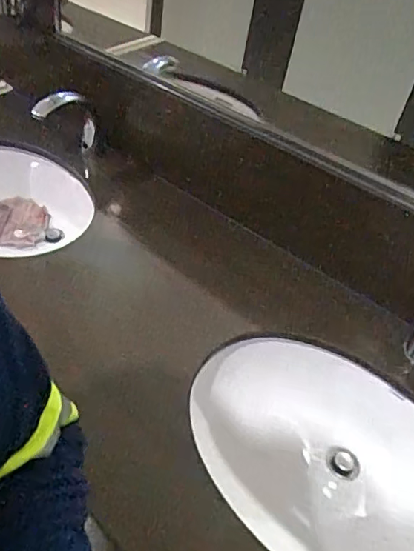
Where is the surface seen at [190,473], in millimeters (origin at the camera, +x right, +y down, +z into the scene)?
(-25, 260, 714)

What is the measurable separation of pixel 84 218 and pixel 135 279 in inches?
13.86

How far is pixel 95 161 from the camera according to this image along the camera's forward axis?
1.207 metres

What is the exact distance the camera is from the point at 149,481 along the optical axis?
2.317ft

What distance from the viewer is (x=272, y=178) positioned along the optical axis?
978 mm

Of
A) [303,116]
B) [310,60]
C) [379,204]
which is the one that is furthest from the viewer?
[303,116]

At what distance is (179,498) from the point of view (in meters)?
0.694

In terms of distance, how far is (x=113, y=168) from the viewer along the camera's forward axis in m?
1.200

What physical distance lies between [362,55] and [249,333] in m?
0.663

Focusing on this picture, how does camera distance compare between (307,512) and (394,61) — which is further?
(394,61)

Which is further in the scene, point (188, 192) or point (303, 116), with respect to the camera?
point (303, 116)

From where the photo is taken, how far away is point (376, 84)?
3.998 feet

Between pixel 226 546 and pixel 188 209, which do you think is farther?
pixel 188 209

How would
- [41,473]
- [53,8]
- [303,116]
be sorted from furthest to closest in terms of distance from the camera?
[303,116]
[53,8]
[41,473]

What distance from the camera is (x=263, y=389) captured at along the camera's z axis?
95.1cm

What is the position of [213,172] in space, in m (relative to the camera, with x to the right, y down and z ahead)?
(0.012, -0.218, 1.085)

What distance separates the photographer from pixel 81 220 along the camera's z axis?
1.229 metres

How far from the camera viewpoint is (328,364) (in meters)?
0.923

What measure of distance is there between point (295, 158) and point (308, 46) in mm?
413

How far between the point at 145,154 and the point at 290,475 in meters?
0.707

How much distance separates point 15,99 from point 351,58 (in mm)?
836

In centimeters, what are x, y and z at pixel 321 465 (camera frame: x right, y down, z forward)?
(19.4, 32.5, 95.7)

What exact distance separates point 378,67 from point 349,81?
10.2 cm
